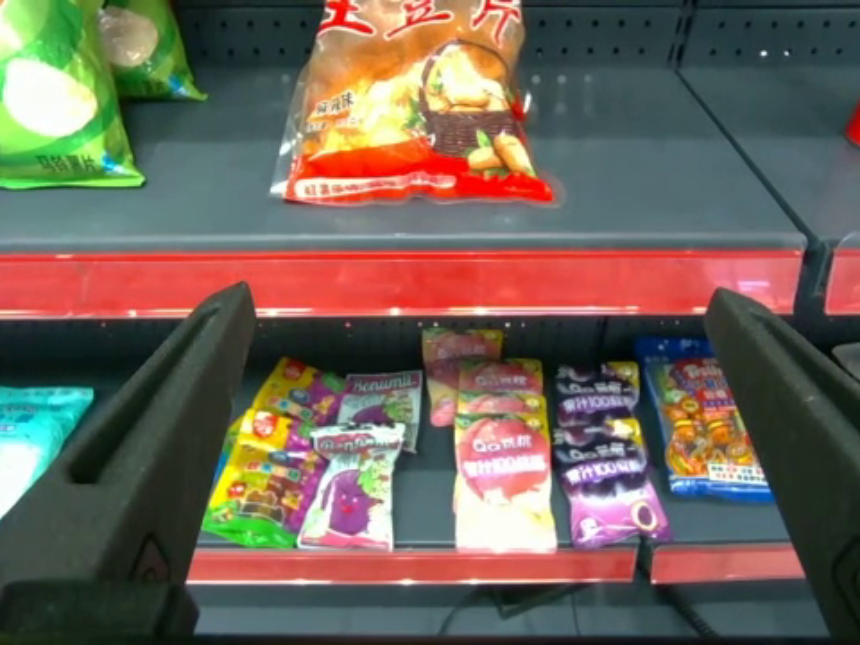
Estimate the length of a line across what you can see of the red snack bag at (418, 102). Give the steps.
Actual size ≈ 15.6 cm
Opposite edges: (292, 102), (522, 102)
Apparent size = 522 - 292 = 230 px
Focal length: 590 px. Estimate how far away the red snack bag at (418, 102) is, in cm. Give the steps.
Distance from the camera = focal length · actual size / apparent size = 590 · 15.6 / 230 = 40.0 cm
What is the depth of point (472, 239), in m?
0.356
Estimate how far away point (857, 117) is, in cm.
45.1
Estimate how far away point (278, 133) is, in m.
0.464
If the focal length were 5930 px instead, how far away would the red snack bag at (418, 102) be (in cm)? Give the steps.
Distance from the camera = focal length · actual size / apparent size = 5930 · 15.6 / 230 = 402.2 cm
